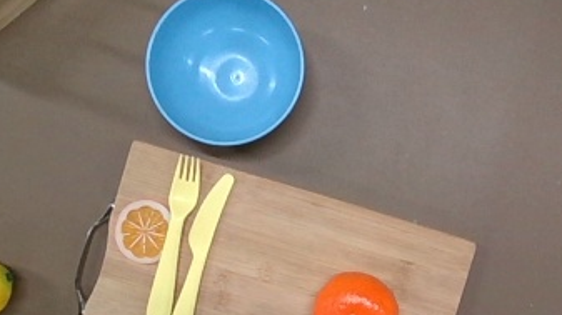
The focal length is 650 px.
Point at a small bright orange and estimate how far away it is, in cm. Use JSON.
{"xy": [356, 309], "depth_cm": 53.8}
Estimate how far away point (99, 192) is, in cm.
60.2
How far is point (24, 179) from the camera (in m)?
0.601
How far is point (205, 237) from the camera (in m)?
0.587
